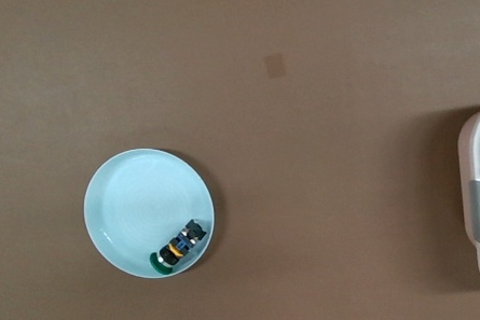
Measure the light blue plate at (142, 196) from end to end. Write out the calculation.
Physical size ~ 18.6 cm
Edges: (84, 213), (214, 213)
Apparent size = 214 - 84 = 130 px
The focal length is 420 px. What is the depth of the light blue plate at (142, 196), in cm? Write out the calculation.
Distance from the camera = focal length * physical size / apparent size = 420 * 18.6 / 130 = 60.1 cm
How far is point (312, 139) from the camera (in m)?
0.568
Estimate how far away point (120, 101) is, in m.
0.576
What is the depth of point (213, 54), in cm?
55.9
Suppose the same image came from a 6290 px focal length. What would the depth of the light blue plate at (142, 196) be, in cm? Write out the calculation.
Distance from the camera = focal length * physical size / apparent size = 6290 * 18.6 / 130 = 900.0 cm
